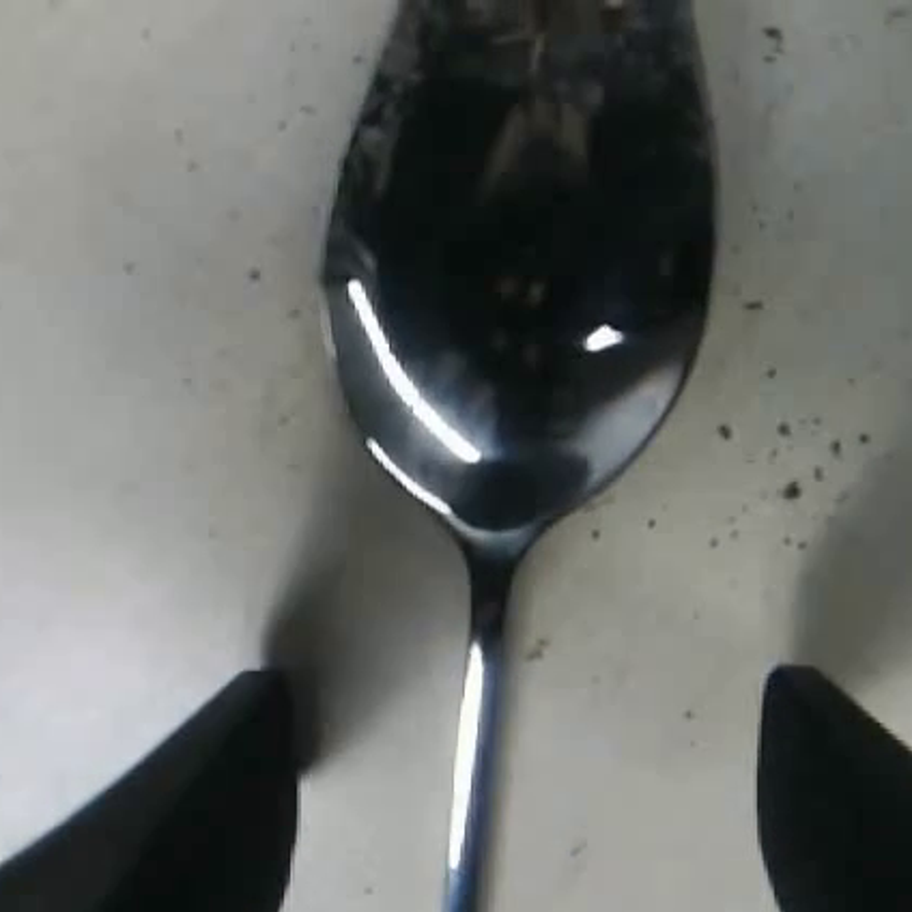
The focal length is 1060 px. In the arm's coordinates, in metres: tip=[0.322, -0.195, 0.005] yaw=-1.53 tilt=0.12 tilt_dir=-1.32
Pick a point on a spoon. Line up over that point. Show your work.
Spoon: at (521, 259)
Where the gripper would land: (523, 720)
Error right in the picture ≈ -0.002 m
Error up in the picture ≈ 0.056 m
Picture right, in the arm's axes = (cos(yaw), sin(yaw)) = (cos(-1.53), sin(-1.53)) = (0.041, -0.999)
Picture up, in the arm's axes = (-sin(yaw), cos(yaw)) = (0.999, 0.041)
Move = error right × picture right + error up × picture up = -0.002 × (0.041, -0.999) + 0.056 × (0.999, 0.041) = (0.056, 0.004) m
Target = tip + move = (0.322, -0.195) + (0.056, 0.004) = (0.378, -0.191) m
Distance to move = √(0.056² + 0.004²) = 0.056 m
Lined up to begin with (within 0.02 m)? 0.056 ≥ 0.02, so no
